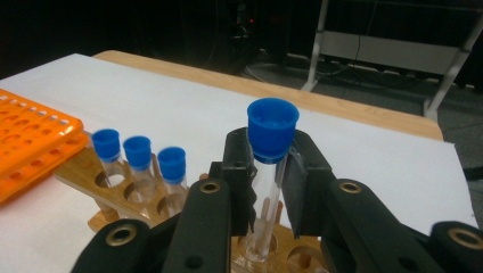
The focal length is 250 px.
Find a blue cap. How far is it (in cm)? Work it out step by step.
Position in the image: (272, 112)
Endpoints: (273, 98), (273, 162)
Size in pixels = 162 - 98 = 64 px
Actual size ≈ 2.0 cm
Distance from the camera = focal length * actual size / size in pixels = 250 * 2.0 / 64 = 7.8 cm
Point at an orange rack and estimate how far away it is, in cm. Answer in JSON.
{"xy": [42, 135], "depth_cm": 29.2}
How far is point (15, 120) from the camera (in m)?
0.308
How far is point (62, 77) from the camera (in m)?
0.510
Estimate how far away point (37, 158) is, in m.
0.285
